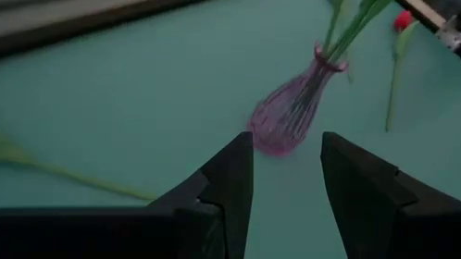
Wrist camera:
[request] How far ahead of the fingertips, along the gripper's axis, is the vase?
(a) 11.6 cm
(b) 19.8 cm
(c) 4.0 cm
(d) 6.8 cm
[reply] b
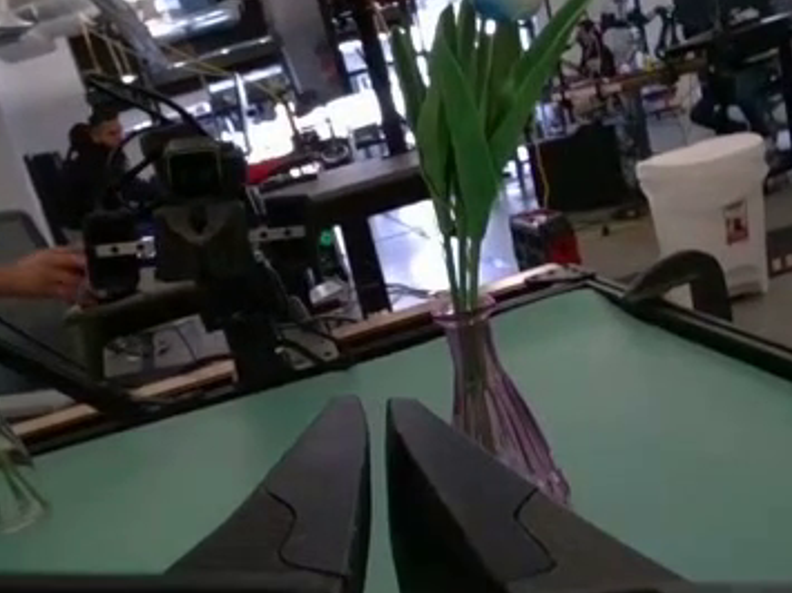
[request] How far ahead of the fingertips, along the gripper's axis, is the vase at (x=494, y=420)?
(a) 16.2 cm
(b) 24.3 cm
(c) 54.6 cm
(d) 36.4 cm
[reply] b
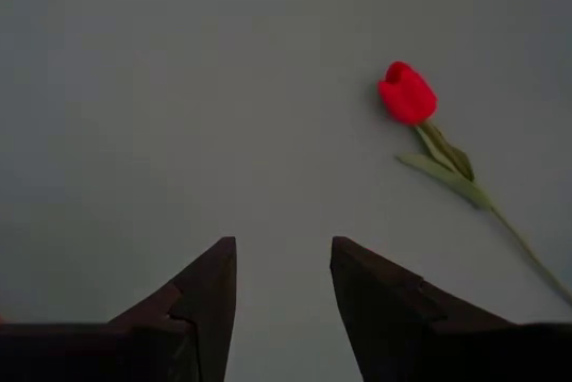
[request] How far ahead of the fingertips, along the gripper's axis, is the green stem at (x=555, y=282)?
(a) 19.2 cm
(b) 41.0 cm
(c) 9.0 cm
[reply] a
